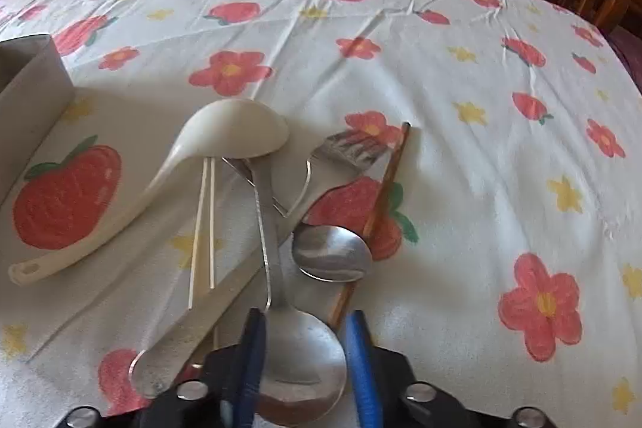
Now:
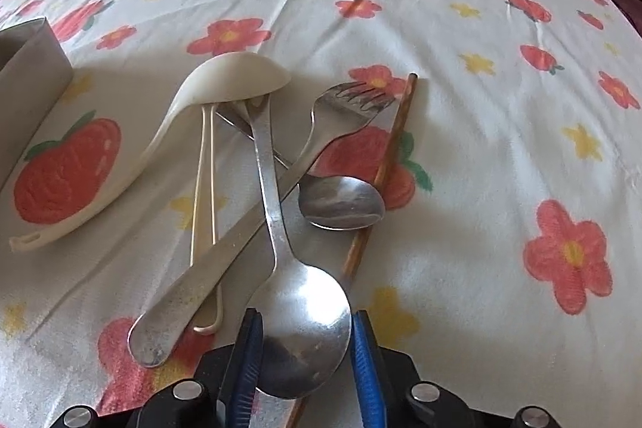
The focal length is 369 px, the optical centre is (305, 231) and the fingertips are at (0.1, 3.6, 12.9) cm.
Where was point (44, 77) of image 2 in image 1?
[47, 96]
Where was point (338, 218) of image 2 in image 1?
[327, 270]
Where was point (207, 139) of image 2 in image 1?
[207, 181]
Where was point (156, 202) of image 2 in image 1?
[157, 238]
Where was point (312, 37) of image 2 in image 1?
[312, 77]
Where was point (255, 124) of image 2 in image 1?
[255, 169]
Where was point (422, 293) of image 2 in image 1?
[403, 339]
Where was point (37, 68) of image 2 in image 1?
[41, 87]
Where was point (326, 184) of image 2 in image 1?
[319, 235]
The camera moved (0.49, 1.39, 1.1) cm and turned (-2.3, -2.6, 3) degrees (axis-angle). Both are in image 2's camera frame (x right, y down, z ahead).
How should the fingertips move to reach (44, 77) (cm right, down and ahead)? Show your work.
Same point in image 1: (47, 96)
Lens distortion: too large to triangulate
Estimated depth ≈ 19.0 cm
Right of the camera ≈ -18.0 cm
Down from the camera ≈ -10.6 cm
From the fingertips = (right, down, depth) - fingertips = (-18.0, -10.6, 19.0) - (0.1, 3.6, 12.9) = (-18.1, -14.2, 6.1) cm
Between the fingers? no
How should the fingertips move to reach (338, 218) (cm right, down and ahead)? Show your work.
Same point in image 1: (327, 270)
Lens distortion: small
Corrected for the turn = (327, 270) rotated by (2.3, 2.6, -3) degrees = (345, 254)
Shift in y = 254 - 218 = 36 px
Pixels from centre = 254 - 231 = 23 px
Depth = (focal length · move down - pixels from centre · move ahead) / shift = (369 · 1.39 - 23 · 1.1) / 36 = (512.91 - 25.3) / 36 = 487.61 / 36 = 13.5 cm
Right of the camera = (x - centre x) · depth / focal length = (338 - 305) · 13.5 / 369 = 1.2 cm
Down from the camera = (y - centre y) · depth / focal length = (218 - 231) · 13.5 / 369 = -0.5 cm
From the fingertips = (right, down, depth) - fingertips = (1.2, -0.5, 13.5) - (0.1, 3.6, 12.9) = (1.1, -4.1, 0.6) cm
Between the fingers? no
